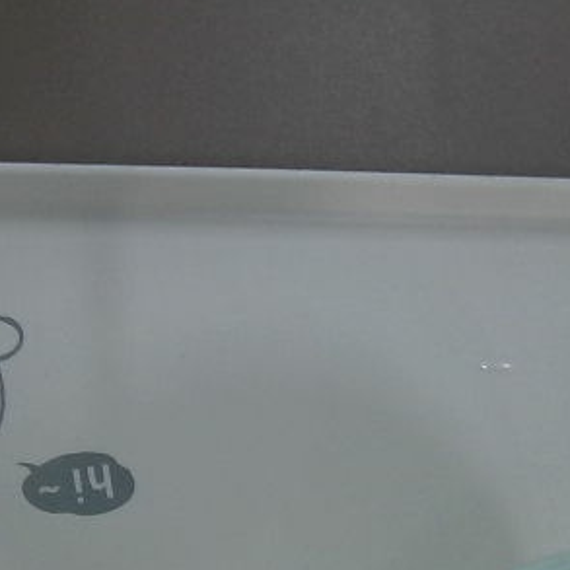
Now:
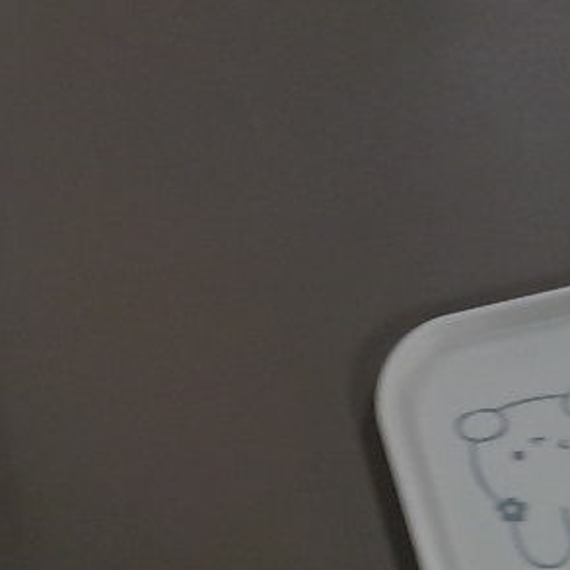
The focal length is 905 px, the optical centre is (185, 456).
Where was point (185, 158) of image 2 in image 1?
out of view
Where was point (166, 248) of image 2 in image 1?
out of view
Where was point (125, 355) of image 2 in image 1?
out of view
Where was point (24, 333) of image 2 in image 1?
out of view
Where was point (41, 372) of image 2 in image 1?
out of view
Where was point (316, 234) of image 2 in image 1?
out of view
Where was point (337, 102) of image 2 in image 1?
out of view
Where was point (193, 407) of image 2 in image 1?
out of view
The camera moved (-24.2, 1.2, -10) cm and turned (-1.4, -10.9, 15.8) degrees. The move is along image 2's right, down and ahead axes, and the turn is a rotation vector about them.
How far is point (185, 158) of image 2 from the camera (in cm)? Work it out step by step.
In image 1: out of view, so can't triangulate
Depth ≈ 36.8 cm
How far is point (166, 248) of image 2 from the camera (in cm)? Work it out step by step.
In image 1: out of view, so can't triangulate
Depth ≈ 36.7 cm
